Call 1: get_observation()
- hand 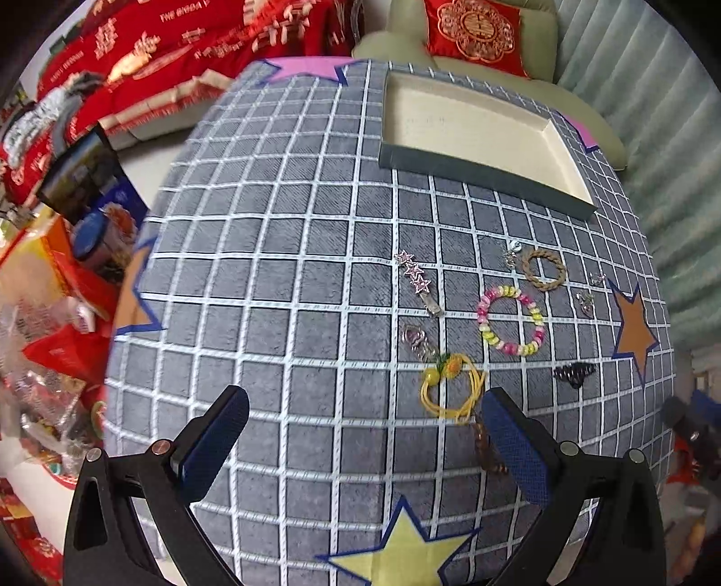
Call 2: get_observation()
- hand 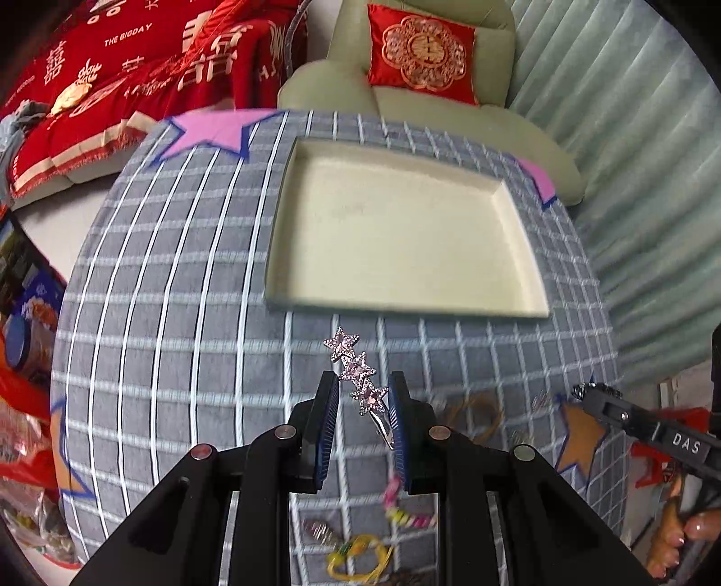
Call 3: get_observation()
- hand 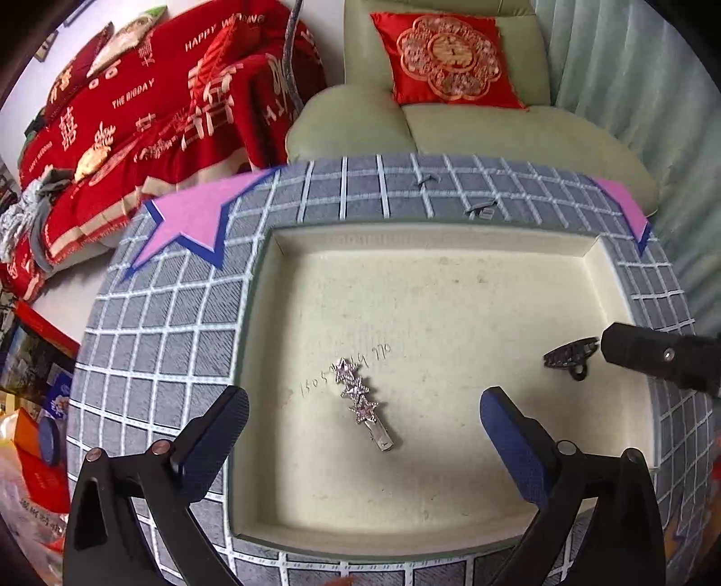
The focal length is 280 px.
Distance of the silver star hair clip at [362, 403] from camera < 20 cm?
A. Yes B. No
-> A. Yes
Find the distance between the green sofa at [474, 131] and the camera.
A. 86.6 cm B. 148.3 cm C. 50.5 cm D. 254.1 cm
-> C. 50.5 cm
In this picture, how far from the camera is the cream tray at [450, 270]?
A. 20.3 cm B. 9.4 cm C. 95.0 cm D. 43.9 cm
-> A. 20.3 cm
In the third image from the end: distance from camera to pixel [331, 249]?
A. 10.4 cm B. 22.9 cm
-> B. 22.9 cm
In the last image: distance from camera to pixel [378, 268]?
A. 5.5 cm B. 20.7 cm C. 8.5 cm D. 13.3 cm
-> B. 20.7 cm
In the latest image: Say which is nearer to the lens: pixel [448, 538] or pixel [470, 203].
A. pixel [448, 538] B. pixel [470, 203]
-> A. pixel [448, 538]
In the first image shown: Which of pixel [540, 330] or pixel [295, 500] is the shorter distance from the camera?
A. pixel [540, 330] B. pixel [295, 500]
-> B. pixel [295, 500]
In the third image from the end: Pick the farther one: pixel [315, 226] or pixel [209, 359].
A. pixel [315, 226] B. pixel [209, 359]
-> A. pixel [315, 226]
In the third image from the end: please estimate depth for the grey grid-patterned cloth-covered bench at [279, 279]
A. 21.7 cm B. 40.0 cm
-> A. 21.7 cm
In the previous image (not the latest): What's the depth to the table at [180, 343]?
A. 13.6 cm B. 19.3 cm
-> B. 19.3 cm
